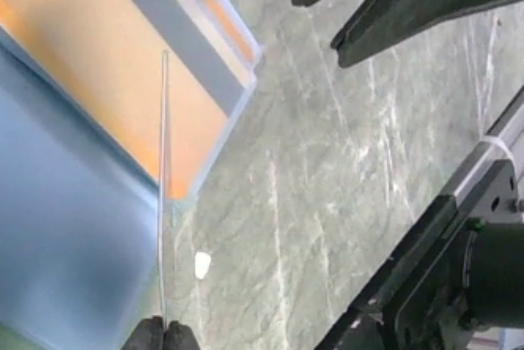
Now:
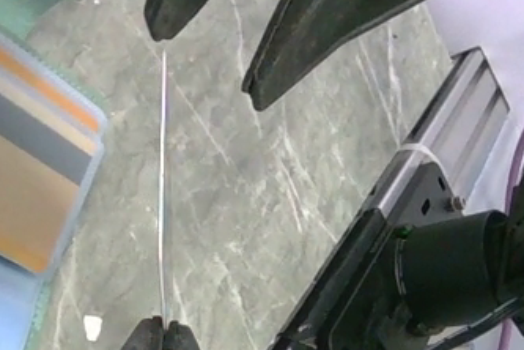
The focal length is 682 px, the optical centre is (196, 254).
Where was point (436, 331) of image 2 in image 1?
[484, 329]
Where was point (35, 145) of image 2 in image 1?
[198, 65]
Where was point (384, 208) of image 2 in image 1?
[458, 197]
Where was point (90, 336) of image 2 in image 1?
[198, 273]
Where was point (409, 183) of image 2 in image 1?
[484, 177]
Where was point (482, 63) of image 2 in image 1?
out of view
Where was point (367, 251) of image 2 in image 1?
[438, 236]
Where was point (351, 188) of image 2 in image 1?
[435, 170]
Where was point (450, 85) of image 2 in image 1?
out of view
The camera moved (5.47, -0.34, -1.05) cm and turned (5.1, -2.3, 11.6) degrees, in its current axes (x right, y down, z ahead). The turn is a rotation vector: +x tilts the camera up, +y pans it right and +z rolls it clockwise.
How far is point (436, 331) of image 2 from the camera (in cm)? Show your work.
In image 1: (484, 329)
Lens distortion: small
Corrected for the turn = (484, 329) rotated by (-5.1, 2.3, -11.6) degrees = (536, 328)
Disparity in x = 536 - 436 = 100 px
Pixels from centre = 536 - 196 = 340 px
Depth = (focal length × move right - pixels from centre × move ahead) / disparity = (682 × 5.47 - 340 × (-1.05)) / 100 = (3730.54 - (-357)) / 100 = 4087.54 / 100 = 40.9 cm
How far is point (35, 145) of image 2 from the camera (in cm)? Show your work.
In image 1: (198, 65)
Lens distortion: small
Corrected for the turn = (198, 65) rotated by (-5.1, 2.3, -11.6) degrees = (194, 129)
Disparity in x = 194 - 35 = 159 px
Pixels from centre = 194 - 196 = -2 px
Depth = (focal length × move right - pixels from centre × move ahead) / disparity = (682 × 5.47 - (-2) × (-1.05)) / 159 = (3730.54 - 2.1) / 159 = 3728.44 / 159 = 23.4 cm
